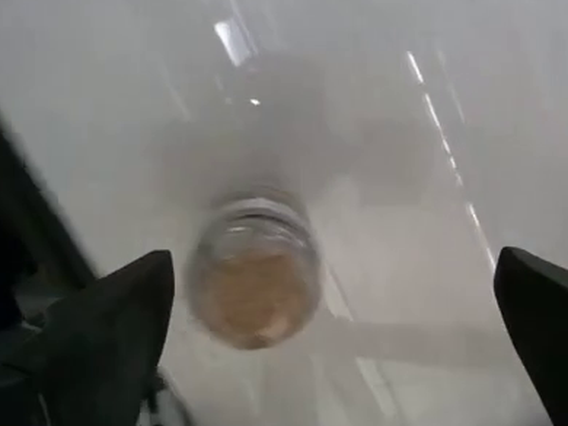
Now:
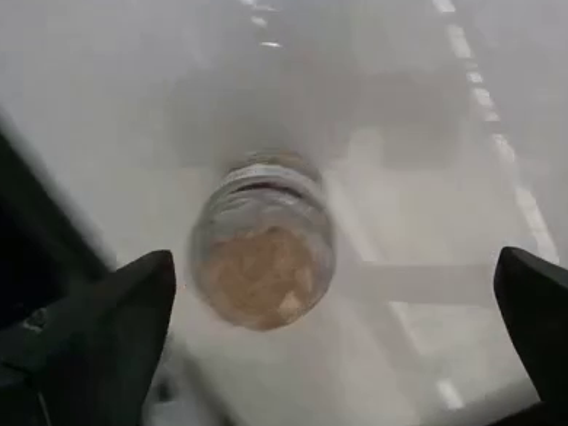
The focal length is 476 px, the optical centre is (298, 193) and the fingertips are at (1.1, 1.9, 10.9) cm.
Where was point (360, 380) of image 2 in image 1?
out of view
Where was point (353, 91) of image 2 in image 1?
[331, 142]
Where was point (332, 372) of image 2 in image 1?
[307, 424]
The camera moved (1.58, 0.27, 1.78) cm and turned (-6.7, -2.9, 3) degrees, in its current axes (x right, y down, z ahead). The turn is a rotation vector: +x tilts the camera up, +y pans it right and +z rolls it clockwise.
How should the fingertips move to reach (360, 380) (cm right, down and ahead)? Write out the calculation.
In image 1: out of view, so can't triangulate
Estimated depth ≈ 19.8 cm
Right of the camera = (x - centre x) × depth / focal length = (360 - 298) × 19.8 / 476 = 2.6 cm
Down from the camera = (y - centre y) × depth / focal length = (380 - 193) × 19.8 / 476 = 7.8 cm
From the fingertips = (right, down, depth) - fingertips = (2.6, 7.8, 19.8) - (1.1, 1.9, 10.9) = (1.5, 5.9, 8.9) cm
Would the fingertips close on that exact spot? no
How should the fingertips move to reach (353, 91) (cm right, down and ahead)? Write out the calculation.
In image 1: (331, 142)
Lens distortion: small
Corrected for the turn = (331, 142) rotated by (6.7, 2.9, -3) degrees = (352, 82)
Shift in y = 82 - 91 = -9 px, too small to triangulate
Estimated depth ≈ 16.1 cm
Right of the camera = (x - centre x) × depth / focal length = (353 - 298) × 16.1 / 476 = 1.9 cm
Down from the camera = (y - centre y) × depth / focal length = (91 - 193) × 16.1 / 476 = -3.5 cm
From the fingertips = (right, down, depth) - fingertips = (1.9, -3.5, 16.1) - (1.1, 1.9, 10.9) = (0.8, -5.4, 5.2) cm
Would the fingertips close on that exact spot? no
